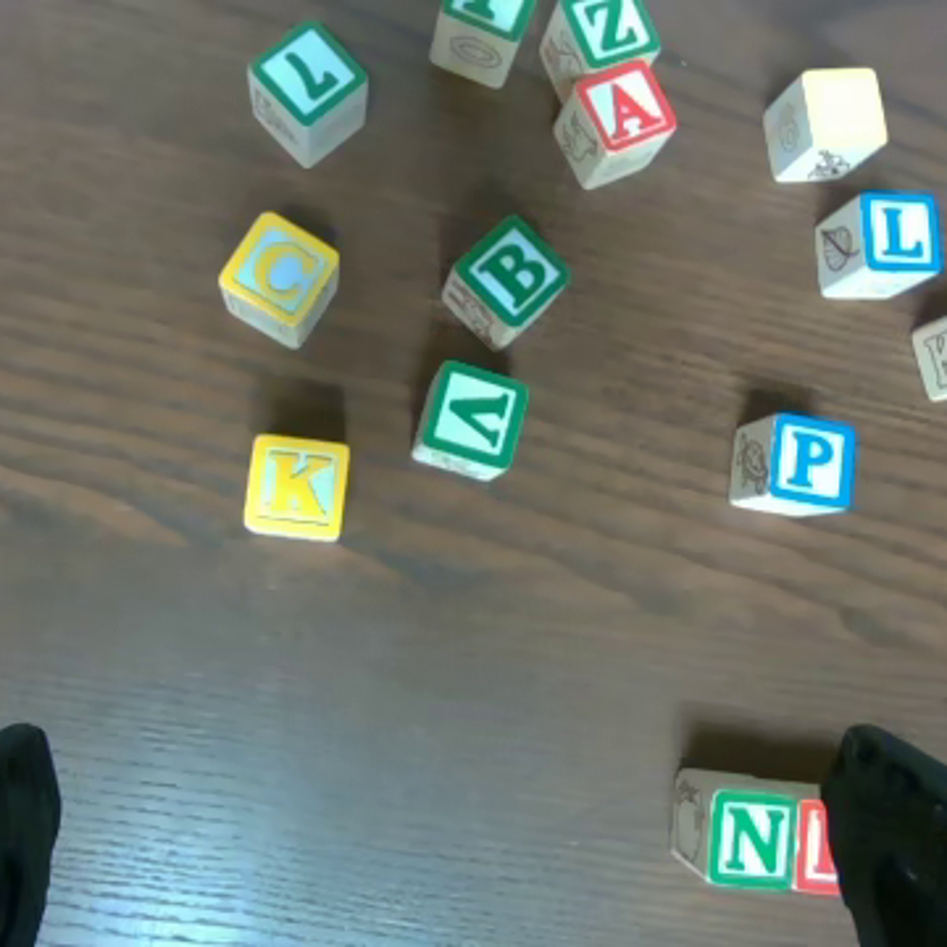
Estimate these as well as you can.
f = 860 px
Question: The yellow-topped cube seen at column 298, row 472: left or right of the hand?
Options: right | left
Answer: left

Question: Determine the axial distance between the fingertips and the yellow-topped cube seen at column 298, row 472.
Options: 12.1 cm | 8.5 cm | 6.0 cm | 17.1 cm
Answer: 17.1 cm

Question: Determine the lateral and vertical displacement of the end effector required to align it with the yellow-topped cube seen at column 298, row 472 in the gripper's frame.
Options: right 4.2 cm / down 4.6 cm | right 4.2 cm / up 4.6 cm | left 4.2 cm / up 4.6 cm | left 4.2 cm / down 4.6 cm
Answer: left 4.2 cm / down 4.6 cm

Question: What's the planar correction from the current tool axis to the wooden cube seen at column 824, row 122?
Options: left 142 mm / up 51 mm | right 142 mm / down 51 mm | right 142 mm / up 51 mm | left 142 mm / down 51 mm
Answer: right 142 mm / up 51 mm

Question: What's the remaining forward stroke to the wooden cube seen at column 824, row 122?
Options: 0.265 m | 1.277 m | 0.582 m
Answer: 0.265 m

